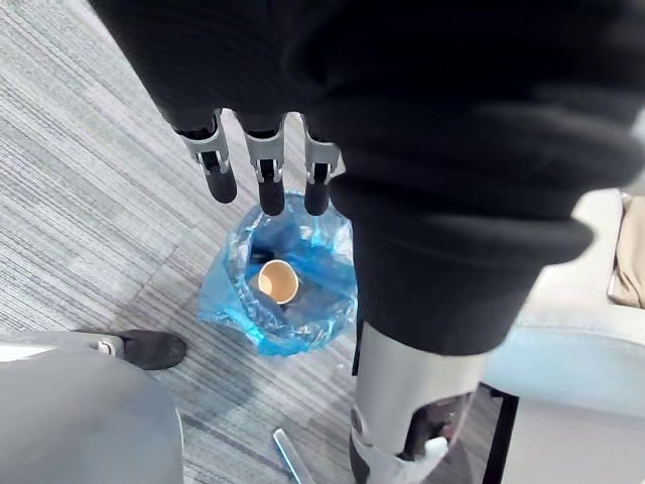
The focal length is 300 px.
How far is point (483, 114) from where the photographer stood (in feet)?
0.153

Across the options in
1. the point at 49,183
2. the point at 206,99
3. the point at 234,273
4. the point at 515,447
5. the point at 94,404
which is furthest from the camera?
the point at 515,447

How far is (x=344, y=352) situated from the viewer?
71.9 centimetres

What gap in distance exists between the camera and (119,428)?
0.567 feet

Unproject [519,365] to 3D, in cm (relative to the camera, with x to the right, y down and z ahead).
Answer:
(40.2, 24.0, 64.8)

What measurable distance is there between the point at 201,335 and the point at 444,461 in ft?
2.383

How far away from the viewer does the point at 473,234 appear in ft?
0.180

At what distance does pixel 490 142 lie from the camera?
0.048 metres

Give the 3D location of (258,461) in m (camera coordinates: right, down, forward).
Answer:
(-0.135, 0.397, 0.584)

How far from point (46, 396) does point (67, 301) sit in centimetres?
42.0

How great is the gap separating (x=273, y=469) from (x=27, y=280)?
0.530m

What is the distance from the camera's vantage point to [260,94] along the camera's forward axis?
0.073 metres

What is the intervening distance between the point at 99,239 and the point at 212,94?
56.6cm

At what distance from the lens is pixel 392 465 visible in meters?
0.097

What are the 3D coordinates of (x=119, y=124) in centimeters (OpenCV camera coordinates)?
(-38.0, -23.1, 55.7)

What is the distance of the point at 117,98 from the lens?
1.841ft

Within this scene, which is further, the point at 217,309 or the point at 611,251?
the point at 611,251

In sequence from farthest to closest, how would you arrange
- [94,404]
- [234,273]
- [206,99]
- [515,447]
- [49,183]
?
1. [515,447]
2. [49,183]
3. [234,273]
4. [94,404]
5. [206,99]

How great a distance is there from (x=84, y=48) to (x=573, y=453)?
57.65 inches

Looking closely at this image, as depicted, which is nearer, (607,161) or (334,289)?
(607,161)

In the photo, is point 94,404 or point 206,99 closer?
point 206,99

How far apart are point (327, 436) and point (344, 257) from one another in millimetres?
421

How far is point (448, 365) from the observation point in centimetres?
7.5
